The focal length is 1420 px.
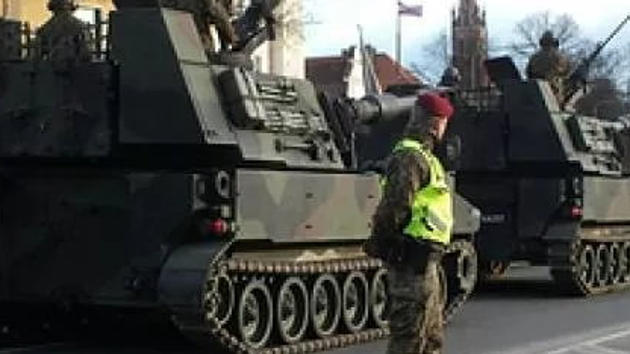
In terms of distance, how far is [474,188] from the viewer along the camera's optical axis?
20428 millimetres

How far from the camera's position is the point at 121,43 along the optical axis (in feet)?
41.0

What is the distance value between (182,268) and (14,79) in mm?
2665

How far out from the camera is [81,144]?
1259 centimetres

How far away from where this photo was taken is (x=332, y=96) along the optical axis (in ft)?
48.3

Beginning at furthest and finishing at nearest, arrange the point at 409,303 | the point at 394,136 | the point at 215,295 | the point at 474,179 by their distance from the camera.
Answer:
the point at 474,179
the point at 394,136
the point at 215,295
the point at 409,303

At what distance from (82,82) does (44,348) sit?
2.60 m

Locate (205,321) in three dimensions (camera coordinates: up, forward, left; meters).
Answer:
(-1.16, 11.47, 0.88)

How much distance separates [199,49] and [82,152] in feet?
4.50

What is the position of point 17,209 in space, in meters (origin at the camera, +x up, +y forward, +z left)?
(-0.30, 13.00, 2.70)

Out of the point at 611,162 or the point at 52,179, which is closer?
the point at 52,179

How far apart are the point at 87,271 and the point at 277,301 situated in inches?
66.8

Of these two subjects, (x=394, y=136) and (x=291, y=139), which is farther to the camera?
(x=394, y=136)

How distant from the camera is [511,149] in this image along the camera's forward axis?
795 inches

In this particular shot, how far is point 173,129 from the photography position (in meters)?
12.2

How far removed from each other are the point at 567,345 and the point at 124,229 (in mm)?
4411

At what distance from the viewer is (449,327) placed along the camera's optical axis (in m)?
15.5

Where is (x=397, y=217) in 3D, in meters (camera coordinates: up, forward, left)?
(-0.22, 7.92, -0.46)

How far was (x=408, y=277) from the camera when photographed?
8001mm

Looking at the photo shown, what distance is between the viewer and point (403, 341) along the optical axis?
7976mm

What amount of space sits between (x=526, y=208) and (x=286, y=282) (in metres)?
7.80

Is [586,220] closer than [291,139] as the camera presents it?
No

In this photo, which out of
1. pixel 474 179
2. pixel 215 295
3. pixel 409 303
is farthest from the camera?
pixel 474 179
